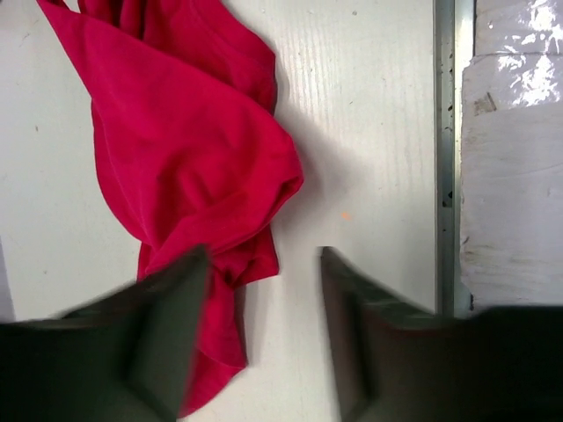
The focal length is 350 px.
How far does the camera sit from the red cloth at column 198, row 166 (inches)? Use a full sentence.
Measured from the camera, the red cloth is 9 in away.

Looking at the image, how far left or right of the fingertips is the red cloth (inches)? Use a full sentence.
The sideways correction needed to align the end effector with the red cloth is 2 in to the left.

